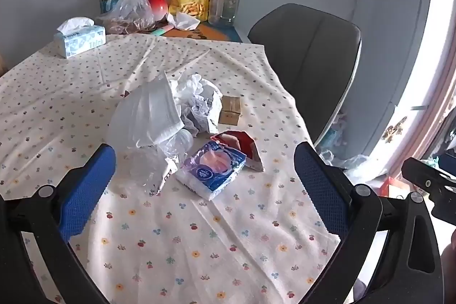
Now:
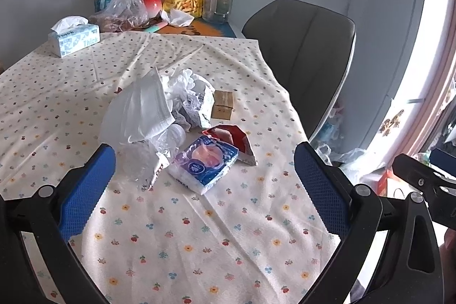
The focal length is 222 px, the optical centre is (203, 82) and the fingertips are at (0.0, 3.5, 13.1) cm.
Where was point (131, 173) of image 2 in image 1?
[139, 177]
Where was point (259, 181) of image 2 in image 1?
[266, 187]
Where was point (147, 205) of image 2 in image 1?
[154, 210]
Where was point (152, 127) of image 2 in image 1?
[161, 132]
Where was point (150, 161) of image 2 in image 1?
[159, 166]
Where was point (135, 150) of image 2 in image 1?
[143, 154]
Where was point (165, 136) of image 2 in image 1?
[174, 141]
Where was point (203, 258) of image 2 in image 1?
[210, 264]
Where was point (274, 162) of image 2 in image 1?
[280, 169]
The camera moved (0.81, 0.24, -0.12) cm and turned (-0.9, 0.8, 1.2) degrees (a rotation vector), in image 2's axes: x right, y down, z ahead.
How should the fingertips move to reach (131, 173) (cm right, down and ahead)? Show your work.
Same point in image 1: (139, 177)
Lens distortion: too large to triangulate
Depth ≈ 22.5 cm
Right of the camera ≈ -8.0 cm
Down from the camera ≈ 10.1 cm
Offset = (right, down, depth) - fingertips = (-8.0, 10.1, 22.5) - (0.0, 3.5, 13.1) = (-8.0, 6.6, 9.4) cm
Between the fingers? no
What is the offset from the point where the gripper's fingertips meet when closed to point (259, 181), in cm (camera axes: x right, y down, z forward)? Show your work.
Same point in image 1: (266, 187)
Lens distortion: too large to triangulate
Depth ≈ 24.7 cm
Right of the camera ≈ 6.8 cm
Down from the camera ≈ 12.1 cm
Offset = (right, down, depth) - fingertips = (6.8, 12.1, 24.7) - (0.0, 3.5, 13.1) = (6.8, 8.6, 11.6) cm
Between the fingers? no
